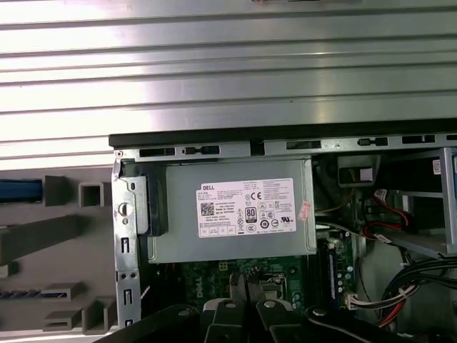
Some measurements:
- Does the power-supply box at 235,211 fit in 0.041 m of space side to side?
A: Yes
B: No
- B: No
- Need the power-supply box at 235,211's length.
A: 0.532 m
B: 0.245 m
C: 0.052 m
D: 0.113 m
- D: 0.113 m
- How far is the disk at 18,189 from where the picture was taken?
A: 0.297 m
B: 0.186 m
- A: 0.297 m
